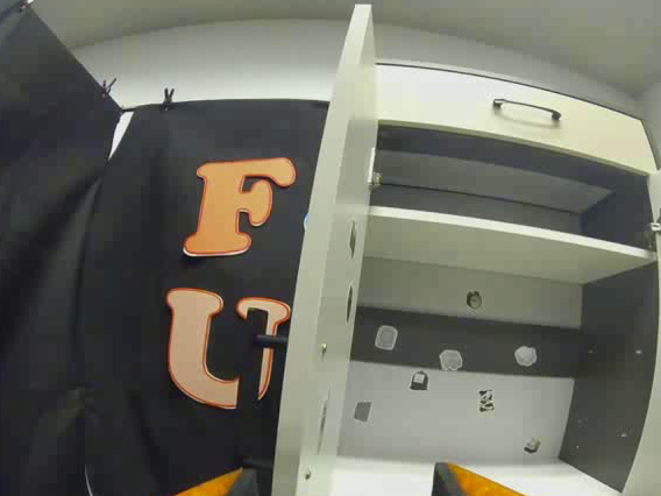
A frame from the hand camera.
[request] Compute the depth of the spot at <531, 47> in camera coordinates. I need it in centimeters. Roughly is fine. Answer in JSON.
[reply] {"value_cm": 128}
[request] Compute the depth of the spot at <208, 250> in camera coordinates. I need it in centimeters. Roughly is fine. Answer in JSON.
[reply] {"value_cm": 87}
[request] Compute the depth of the spot at <535, 221> in camera coordinates. I need it in centimeters. Roughly is fine. Answer in JSON.
[reply] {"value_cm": 74}
[request] Compute the depth of the spot at <224, 64> in camera coordinates. I need it in centimeters. Roughly is fine. Answer in JSON.
[reply] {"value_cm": 121}
[request] Compute the depth of the spot at <589, 249> in camera coordinates. I need it in centimeters. Roughly is fine. Answer in JSON.
[reply] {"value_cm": 48}
